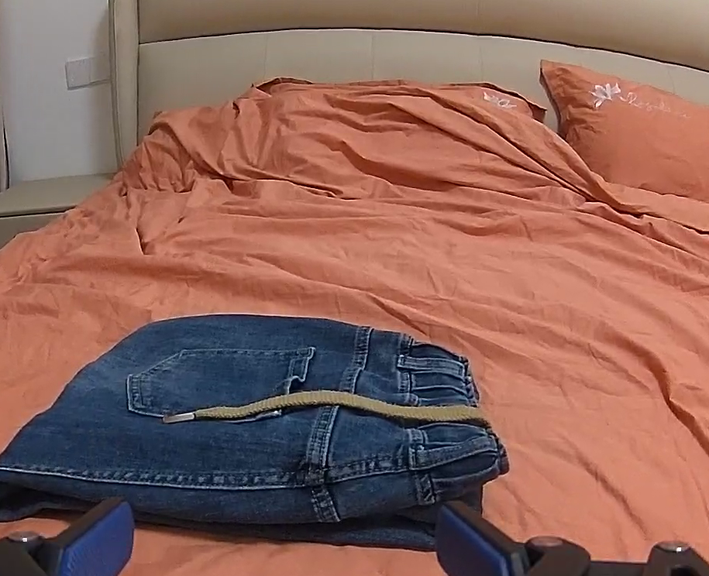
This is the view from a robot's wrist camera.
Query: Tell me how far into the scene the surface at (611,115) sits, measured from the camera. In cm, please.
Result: 122.4
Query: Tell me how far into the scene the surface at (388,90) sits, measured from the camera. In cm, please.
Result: 121.0
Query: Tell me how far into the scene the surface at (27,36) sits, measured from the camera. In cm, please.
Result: 154.9
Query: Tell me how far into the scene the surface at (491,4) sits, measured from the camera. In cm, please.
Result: 135.8
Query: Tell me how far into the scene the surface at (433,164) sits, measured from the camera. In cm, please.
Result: 109.7
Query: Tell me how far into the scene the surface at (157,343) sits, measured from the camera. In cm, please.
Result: 49.7
